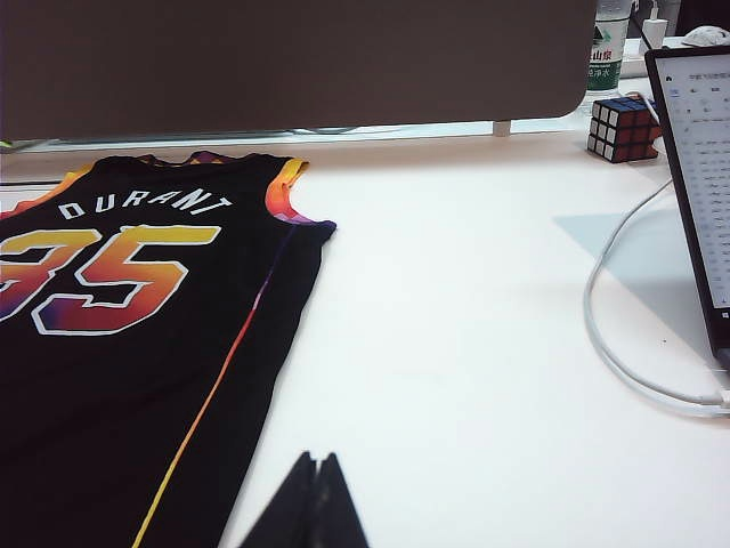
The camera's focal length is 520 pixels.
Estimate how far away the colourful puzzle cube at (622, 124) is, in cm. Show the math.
Actual size ≈ 7.6 cm
Opposite edges: (619, 97), (626, 161)
Apparent size = √((626 - 619)² + (161 - 97)²) = 64 px
Distance = focal length · actual size / apparent size = 520 · 7.6 / 64 = 61.8 cm
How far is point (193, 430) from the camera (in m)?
0.287
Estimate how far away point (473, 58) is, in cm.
65.0
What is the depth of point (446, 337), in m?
0.351
